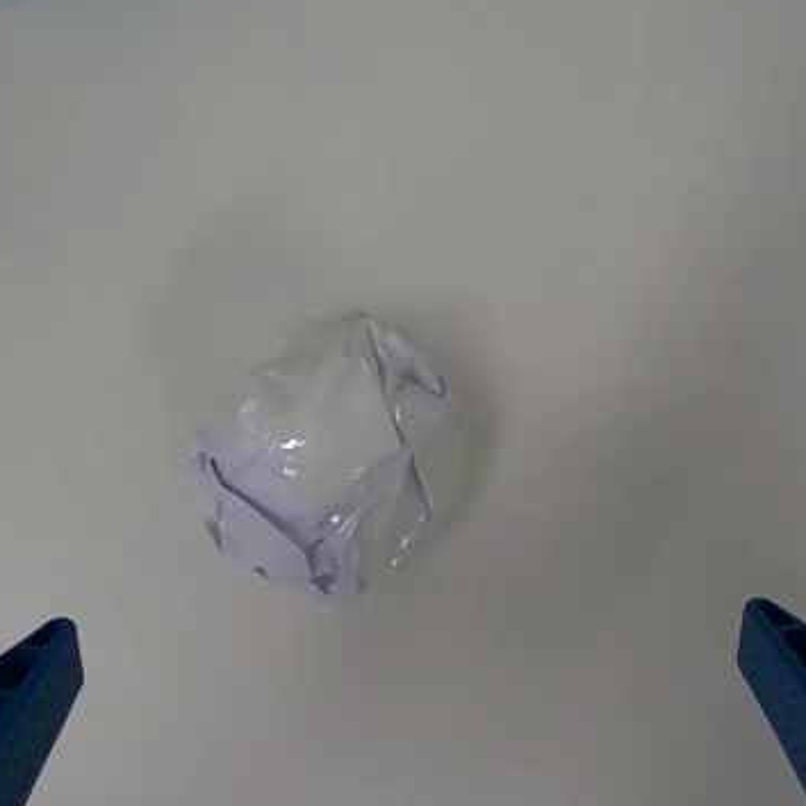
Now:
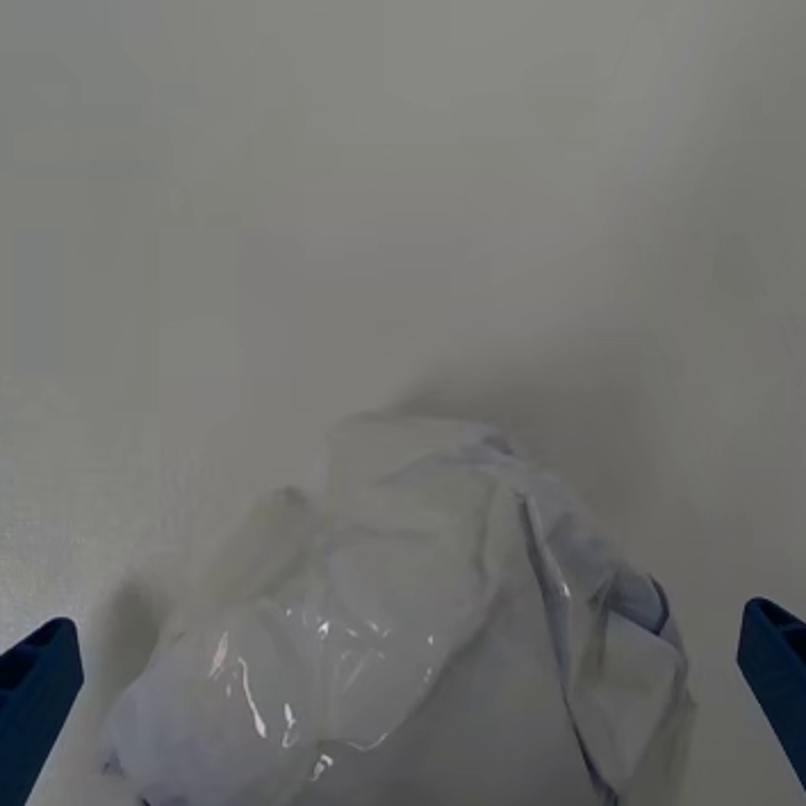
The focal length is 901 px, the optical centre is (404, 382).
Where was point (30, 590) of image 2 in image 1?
[133, 426]
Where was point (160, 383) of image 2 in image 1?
[197, 319]
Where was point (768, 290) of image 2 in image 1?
[524, 262]
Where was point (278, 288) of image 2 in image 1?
[258, 268]
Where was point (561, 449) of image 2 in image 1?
[412, 347]
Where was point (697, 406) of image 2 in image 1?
[487, 323]
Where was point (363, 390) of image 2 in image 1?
[305, 319]
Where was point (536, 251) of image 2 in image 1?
[396, 245]
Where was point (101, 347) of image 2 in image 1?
[166, 301]
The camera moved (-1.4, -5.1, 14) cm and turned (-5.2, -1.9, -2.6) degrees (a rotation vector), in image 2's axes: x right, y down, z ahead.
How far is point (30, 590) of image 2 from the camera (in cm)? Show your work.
Match in image 1: (133, 426)
Lens distortion: small
Corrected for the turn = (133, 426) rotated by (5.2, 1.9, 2.6) degrees = (165, 333)
Disparity in y = 333 - 590 = -257 px
Pixels from centre = 333 - 382 = -49 px
Depth = (focal length * move down - pixels from centre * move ahead) / disparity = (901 * (-5.1) - (-49) * 14) / (-257) = (-4595.1 - (-686)) / (-257) = -3909.1 / (-257) = 15.2 cm
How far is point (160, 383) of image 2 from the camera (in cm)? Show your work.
Match in image 1: (197, 319)
Lens distortion: small
Corrected for the turn = (197, 319) rotated by (5.2, 1.9, 2.6) degrees = (231, 228)
Disparity in y = 228 - 383 = -155 px
Pixels from centre = 228 - 382 = -154 px
Depth = (focal length * move down - pixels from centre * move ahead) / disparity = (901 * (-5.1) - (-154) * 14) / (-155) = (-4595.1 - (-2156)) / (-155) = -2439.1 / (-155) = 15.7 cm
